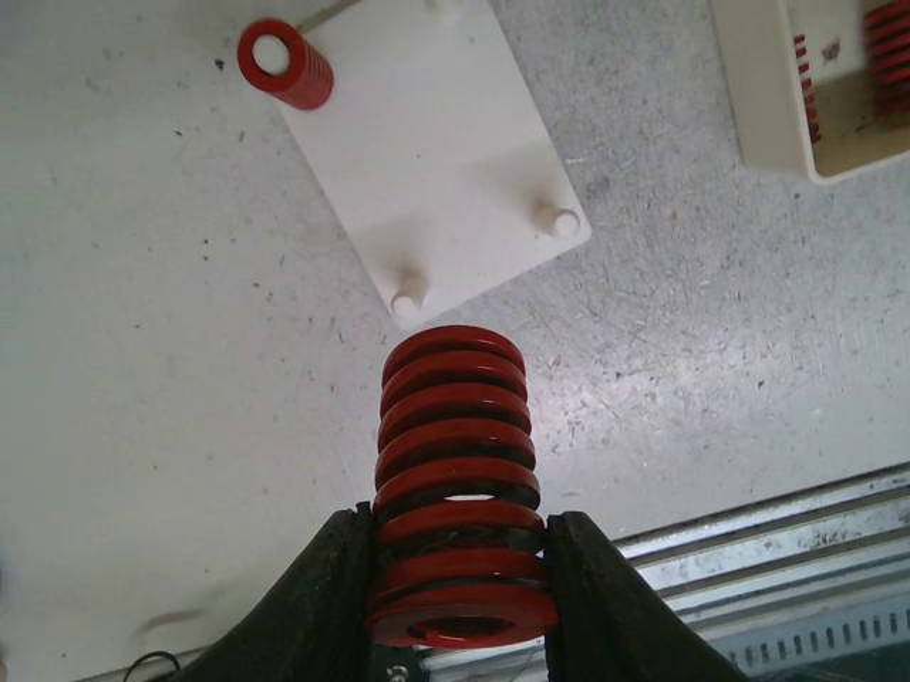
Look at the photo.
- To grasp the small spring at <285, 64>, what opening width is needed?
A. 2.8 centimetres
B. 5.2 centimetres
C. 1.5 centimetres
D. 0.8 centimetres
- A. 2.8 centimetres
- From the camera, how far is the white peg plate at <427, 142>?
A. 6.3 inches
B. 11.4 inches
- B. 11.4 inches
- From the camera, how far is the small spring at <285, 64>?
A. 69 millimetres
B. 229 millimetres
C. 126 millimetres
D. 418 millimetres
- B. 229 millimetres
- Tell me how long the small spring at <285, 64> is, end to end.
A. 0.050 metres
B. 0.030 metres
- A. 0.050 metres
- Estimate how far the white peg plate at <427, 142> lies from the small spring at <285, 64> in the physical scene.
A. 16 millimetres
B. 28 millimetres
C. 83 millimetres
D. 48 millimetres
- C. 83 millimetres
